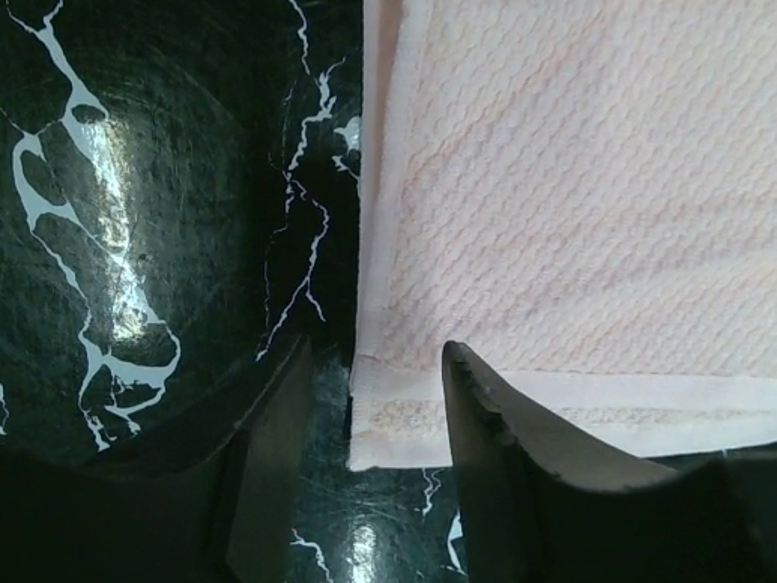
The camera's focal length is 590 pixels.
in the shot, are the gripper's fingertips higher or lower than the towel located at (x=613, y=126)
lower
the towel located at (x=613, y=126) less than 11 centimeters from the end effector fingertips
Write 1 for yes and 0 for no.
1
